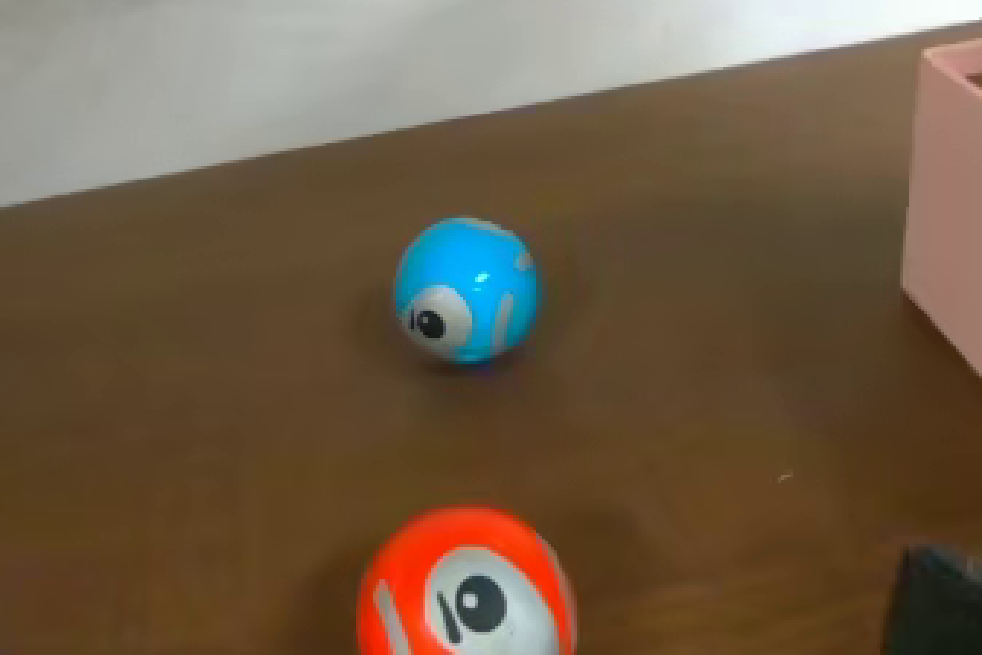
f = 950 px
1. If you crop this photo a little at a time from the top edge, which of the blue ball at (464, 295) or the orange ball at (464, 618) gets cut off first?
the blue ball
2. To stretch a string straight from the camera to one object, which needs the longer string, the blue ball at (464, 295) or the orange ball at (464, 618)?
the blue ball
